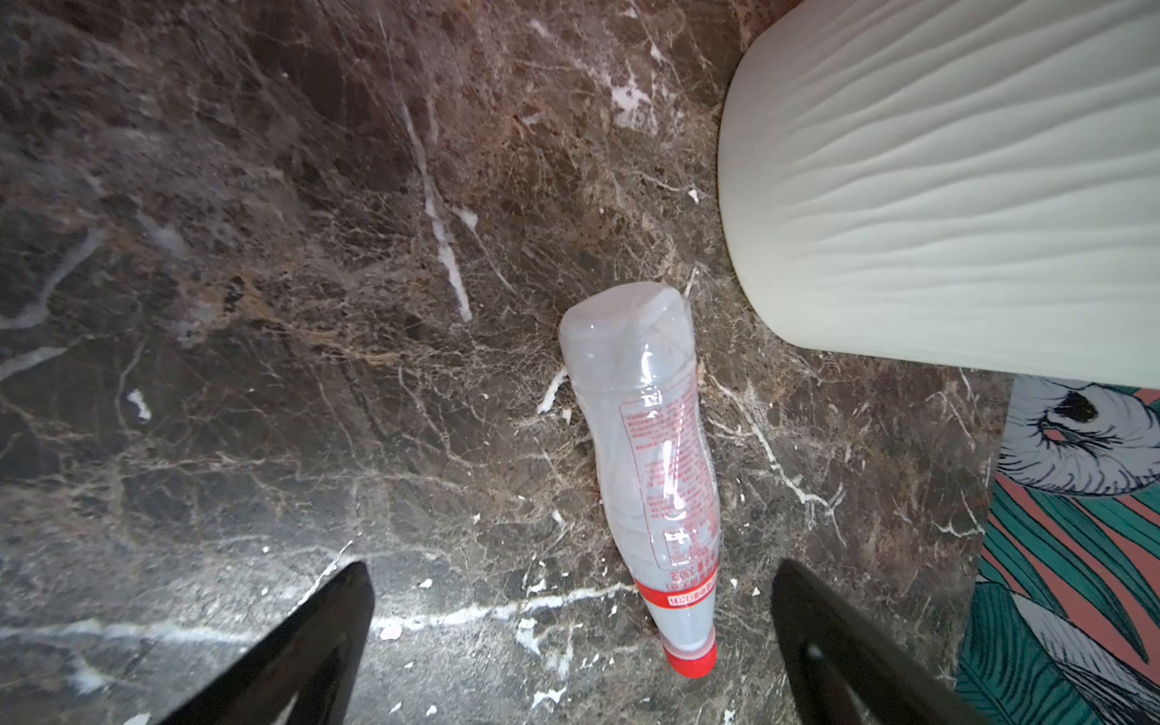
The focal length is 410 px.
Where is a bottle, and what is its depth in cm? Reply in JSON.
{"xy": [626, 333], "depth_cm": 15.3}
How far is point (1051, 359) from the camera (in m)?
0.178
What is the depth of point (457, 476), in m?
0.179
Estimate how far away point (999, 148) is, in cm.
14.4
